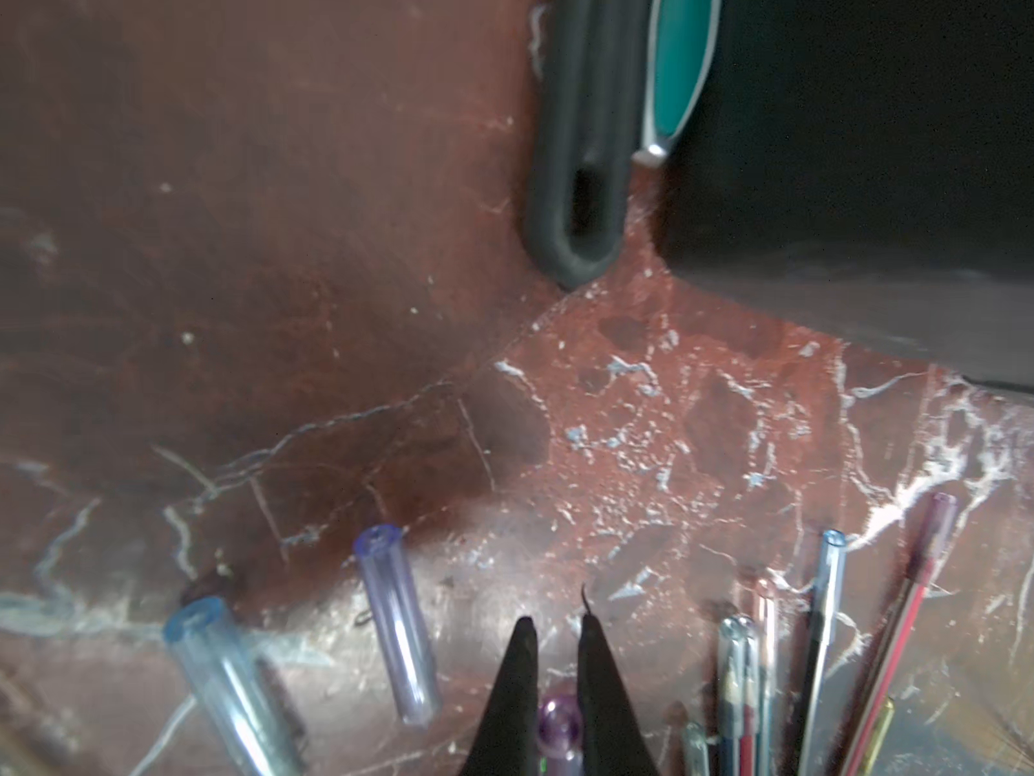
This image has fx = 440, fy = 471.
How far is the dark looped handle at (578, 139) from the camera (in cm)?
9.8
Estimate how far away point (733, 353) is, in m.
0.145
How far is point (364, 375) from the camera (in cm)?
9.5
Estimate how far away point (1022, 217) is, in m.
0.054
